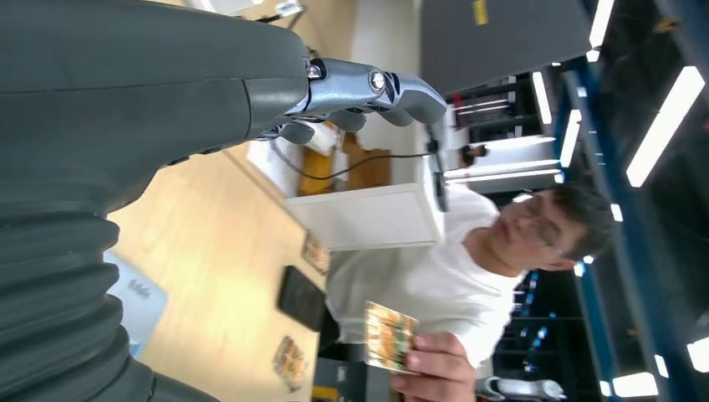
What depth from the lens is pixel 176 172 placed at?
0.414 metres
